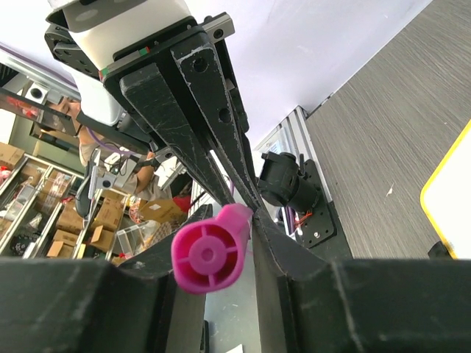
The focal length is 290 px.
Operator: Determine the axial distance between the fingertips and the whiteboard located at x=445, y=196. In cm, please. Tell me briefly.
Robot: Estimated 11.8 cm.
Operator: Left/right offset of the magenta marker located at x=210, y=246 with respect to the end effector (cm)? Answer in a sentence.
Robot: It comes to 0.3 cm to the left.
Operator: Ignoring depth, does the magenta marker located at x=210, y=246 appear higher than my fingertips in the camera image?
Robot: No.
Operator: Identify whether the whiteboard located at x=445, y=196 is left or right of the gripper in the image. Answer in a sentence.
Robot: Pretty sure it's right.
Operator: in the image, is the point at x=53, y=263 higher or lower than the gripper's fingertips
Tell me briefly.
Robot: The point at x=53, y=263 is lower in the image.
